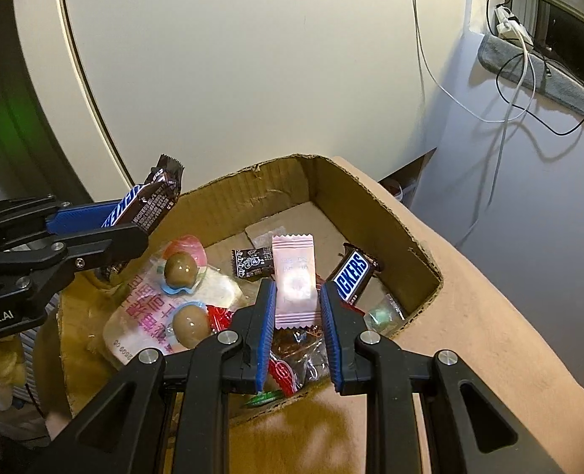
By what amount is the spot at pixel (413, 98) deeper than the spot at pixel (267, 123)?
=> Close to 11.0 centimeters.
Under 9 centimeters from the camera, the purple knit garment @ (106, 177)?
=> I can't tell, because I don't see any purple knit garment.
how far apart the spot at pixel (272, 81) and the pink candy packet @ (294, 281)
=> I get 20.4 centimeters.
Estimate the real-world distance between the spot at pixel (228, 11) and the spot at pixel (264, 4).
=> My estimate is 3.6 centimeters.
